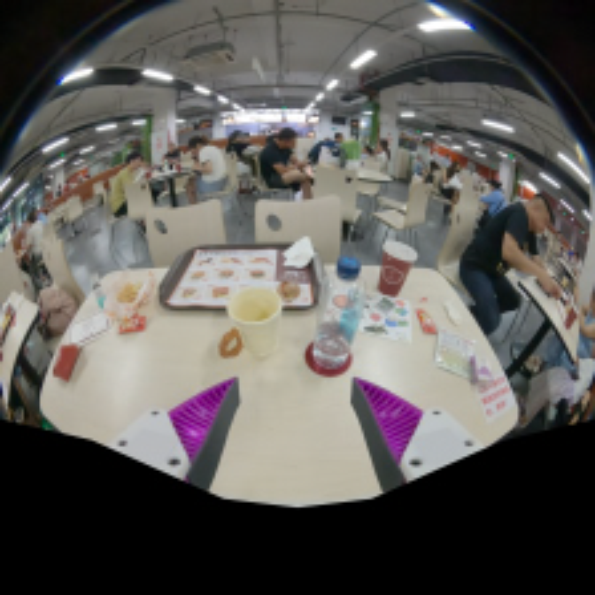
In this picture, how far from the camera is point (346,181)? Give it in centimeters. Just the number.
163.2
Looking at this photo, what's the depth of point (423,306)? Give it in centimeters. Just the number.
55.2
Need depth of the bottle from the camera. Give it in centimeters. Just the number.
30.1
